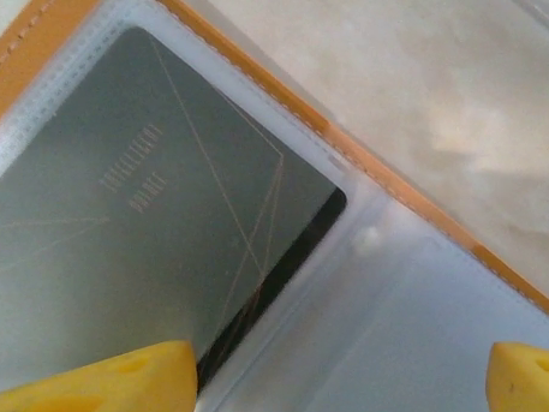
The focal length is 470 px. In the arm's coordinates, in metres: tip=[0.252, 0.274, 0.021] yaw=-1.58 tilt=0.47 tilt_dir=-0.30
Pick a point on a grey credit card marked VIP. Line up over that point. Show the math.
Grey credit card marked VIP: at (151, 203)
Spot straight below the gripper: (339, 356)
Offset right in the picture ≈ -0.036 m
Offset up in the picture ≈ 0.033 m
Picture right, in the arm's axes = (cos(yaw), sin(yaw)) = (cos(-1.58), sin(-1.58)) = (-0.009, -1.000)
Picture up, in the arm's axes = (-sin(yaw), cos(yaw)) = (1.000, -0.009)
Move = offset right * picture right + offset up * picture up = -0.036 * (-0.009, -1.000) + 0.033 * (1.000, -0.009) = (0.033, 0.036) m
Goal = tip + move = (0.252, 0.274) + (0.033, 0.036) = (0.285, 0.310) m
Length of the move = sqrt(0.033^2 + 0.036^2) = 0.049 m
Lined up before moving (within 0.02 m)? 0.049 >= 0.02, so no
